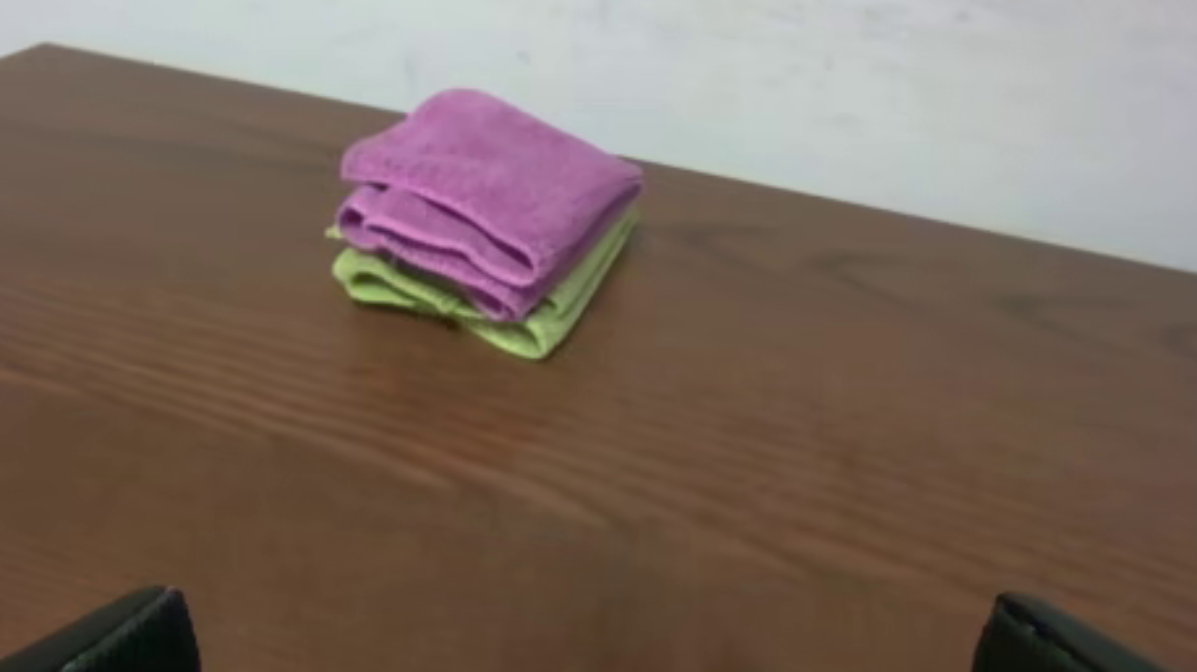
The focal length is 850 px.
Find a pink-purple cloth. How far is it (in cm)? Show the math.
Pixel: (487, 200)
Edge pixels: (369, 139), (584, 253)
Size in the image = √((584 - 369)² + (253 - 139)²) = 243 px
True size ≈ 11.7 cm
Depth = focal length × true size / size in the image = 850 × 11.7 / 243 = 40.9 cm
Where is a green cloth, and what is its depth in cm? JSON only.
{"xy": [382, 283], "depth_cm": 41.2}
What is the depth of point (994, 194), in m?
0.60
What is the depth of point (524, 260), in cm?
37.4
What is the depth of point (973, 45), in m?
0.56
